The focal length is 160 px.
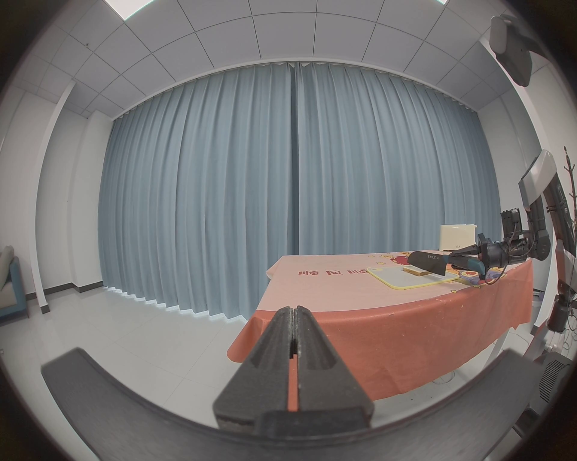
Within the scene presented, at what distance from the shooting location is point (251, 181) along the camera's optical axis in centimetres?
132.2

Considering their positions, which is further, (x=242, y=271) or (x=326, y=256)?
(x=242, y=271)

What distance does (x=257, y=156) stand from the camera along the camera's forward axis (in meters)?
1.316

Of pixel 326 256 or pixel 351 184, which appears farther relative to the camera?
pixel 351 184

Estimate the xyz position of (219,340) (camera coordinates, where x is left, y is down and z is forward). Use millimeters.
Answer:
(557, 917, 1048)

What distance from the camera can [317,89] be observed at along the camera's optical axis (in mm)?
1253

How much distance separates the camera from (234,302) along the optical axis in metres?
1.405

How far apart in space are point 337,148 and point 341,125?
252mm

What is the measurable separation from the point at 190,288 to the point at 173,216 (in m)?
0.753

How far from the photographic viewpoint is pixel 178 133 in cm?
134.7

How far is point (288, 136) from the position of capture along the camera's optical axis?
1281 millimetres

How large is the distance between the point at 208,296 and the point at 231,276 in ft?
1.148

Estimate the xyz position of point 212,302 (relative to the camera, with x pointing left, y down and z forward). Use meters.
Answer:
(0.769, 0.754, 1.415)

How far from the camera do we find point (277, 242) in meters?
1.325

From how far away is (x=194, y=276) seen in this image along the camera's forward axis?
1379 mm

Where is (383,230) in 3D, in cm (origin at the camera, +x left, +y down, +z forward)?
(-86.8, 1.3, 128.4)

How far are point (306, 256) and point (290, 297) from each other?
1.639 ft

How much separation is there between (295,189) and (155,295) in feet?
6.340

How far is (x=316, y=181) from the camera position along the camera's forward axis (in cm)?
130.0

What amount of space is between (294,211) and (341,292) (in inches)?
40.89

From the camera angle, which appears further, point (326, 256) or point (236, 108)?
point (236, 108)
